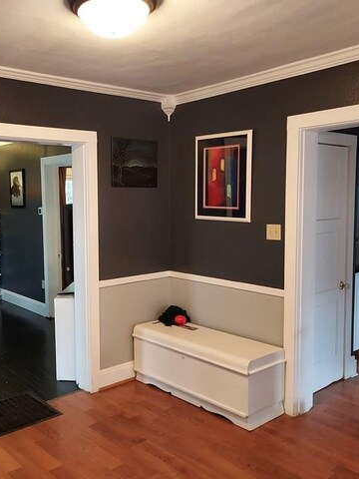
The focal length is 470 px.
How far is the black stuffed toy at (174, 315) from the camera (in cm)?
405.9
